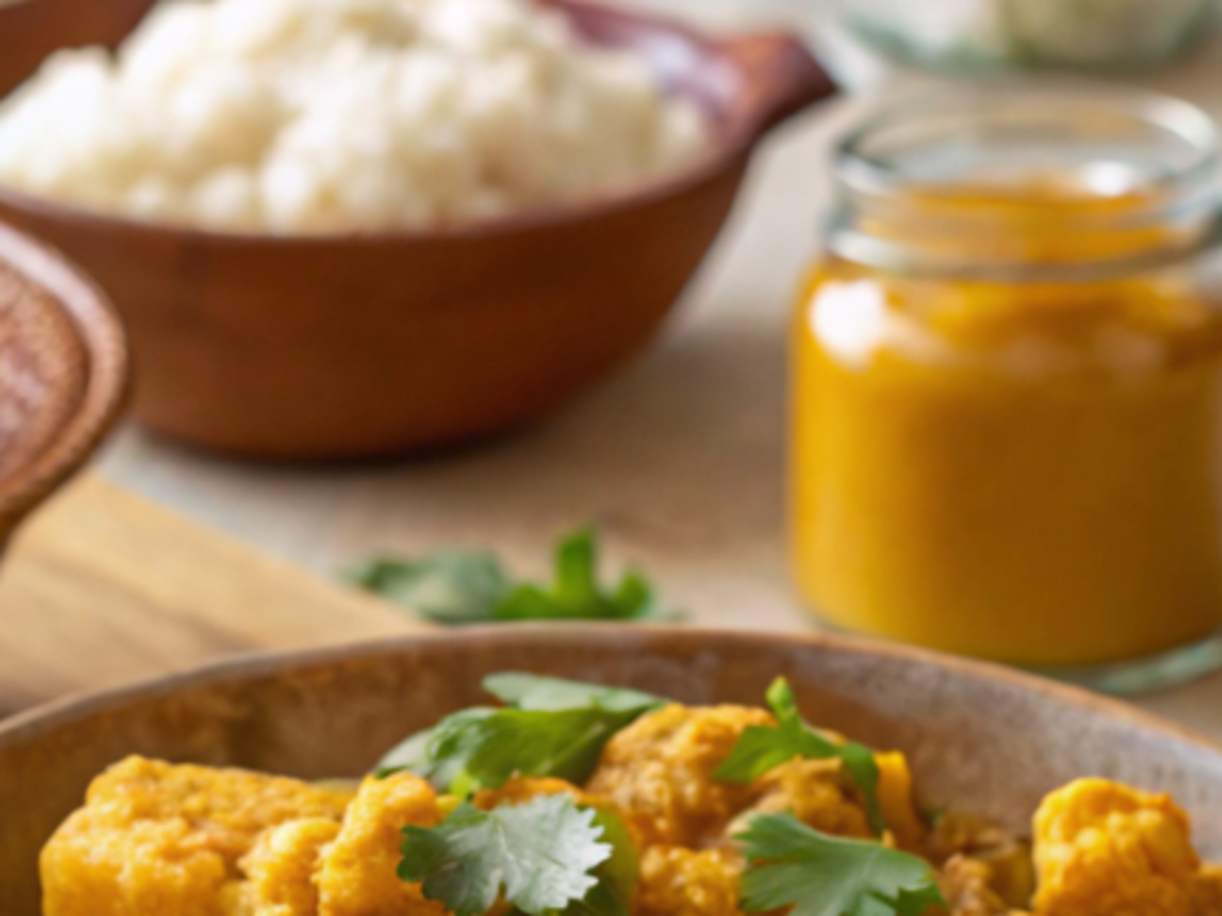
Operator: Compute the depth of the glass jar with yellow chutney located at [1024, 389] in camera coordinates.
Robot: 81.2 centimeters
